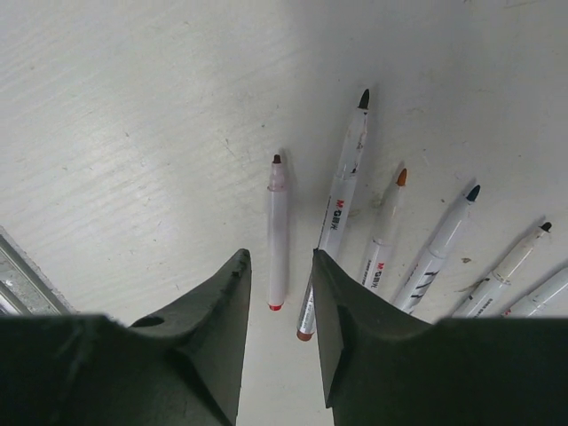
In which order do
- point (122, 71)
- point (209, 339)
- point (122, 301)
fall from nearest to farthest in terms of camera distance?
point (209, 339) → point (122, 71) → point (122, 301)

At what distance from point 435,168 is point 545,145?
0.137 feet

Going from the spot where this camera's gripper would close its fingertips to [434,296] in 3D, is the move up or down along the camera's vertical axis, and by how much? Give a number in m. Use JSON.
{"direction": "down", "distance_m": 0.025}

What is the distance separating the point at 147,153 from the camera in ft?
0.532

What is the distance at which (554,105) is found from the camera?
5.10 inches

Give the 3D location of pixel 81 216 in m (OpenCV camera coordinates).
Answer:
(-0.110, 0.001, 0.185)

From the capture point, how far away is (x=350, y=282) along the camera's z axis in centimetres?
10.3

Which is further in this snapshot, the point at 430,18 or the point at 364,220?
the point at 364,220

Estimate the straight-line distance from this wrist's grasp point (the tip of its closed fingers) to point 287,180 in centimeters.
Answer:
3.5

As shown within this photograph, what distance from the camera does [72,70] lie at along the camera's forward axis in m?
0.148

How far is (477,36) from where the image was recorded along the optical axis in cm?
12.3

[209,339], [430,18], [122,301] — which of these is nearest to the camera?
[209,339]

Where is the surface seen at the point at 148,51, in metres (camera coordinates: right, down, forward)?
(-0.056, -0.067, 0.140)

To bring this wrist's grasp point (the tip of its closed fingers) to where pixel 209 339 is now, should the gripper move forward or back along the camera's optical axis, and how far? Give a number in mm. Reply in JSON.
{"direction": "back", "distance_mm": 83}

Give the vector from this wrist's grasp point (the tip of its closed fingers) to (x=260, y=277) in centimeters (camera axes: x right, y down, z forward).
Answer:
(-1.2, 1.6, 3.9)

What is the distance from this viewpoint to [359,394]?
0.065 metres

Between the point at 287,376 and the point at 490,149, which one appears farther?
the point at 287,376

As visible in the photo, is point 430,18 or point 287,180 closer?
point 430,18

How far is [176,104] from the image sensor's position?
0.149 metres

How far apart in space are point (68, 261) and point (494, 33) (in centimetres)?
23.6

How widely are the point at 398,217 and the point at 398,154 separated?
28mm

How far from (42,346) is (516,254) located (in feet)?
0.592

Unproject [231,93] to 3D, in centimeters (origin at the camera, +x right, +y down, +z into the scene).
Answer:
(-2.3, -5.1, 14.4)

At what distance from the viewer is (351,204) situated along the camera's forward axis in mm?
161

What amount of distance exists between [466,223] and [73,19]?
0.185 m

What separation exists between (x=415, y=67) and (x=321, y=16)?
4.0 centimetres

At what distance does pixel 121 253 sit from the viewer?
194 millimetres
